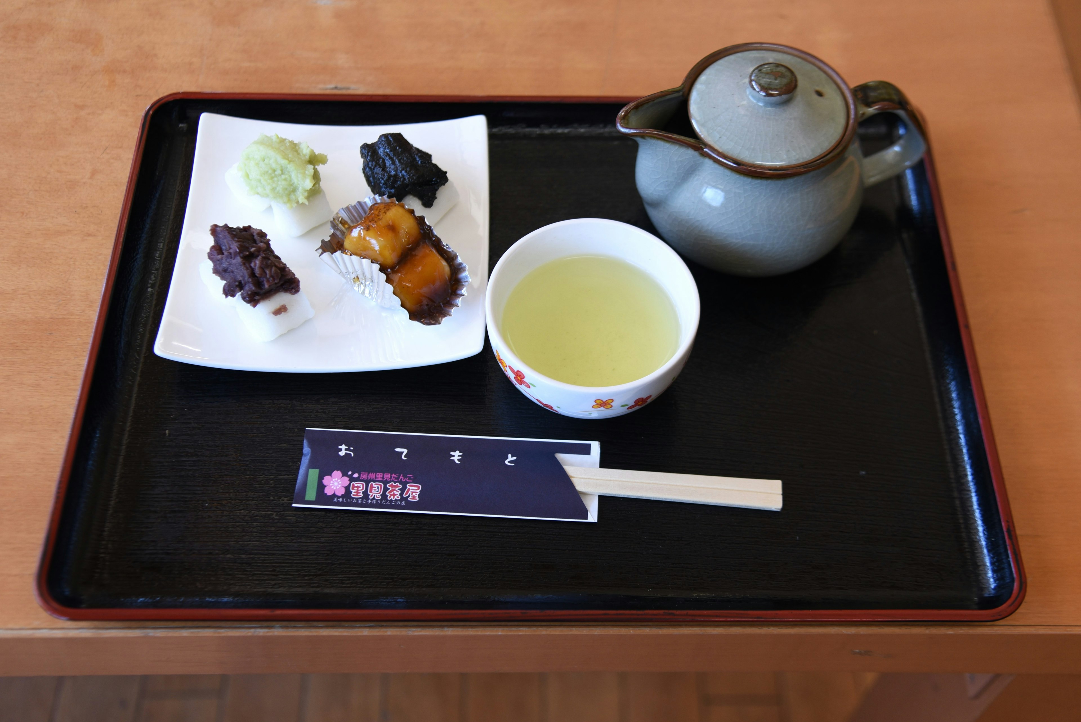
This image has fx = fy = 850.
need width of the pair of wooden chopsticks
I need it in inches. 0.5 inches
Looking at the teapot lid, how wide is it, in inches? 2.9 inches
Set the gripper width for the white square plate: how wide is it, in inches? 6.0 inches
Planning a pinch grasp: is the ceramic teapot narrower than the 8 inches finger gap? Yes
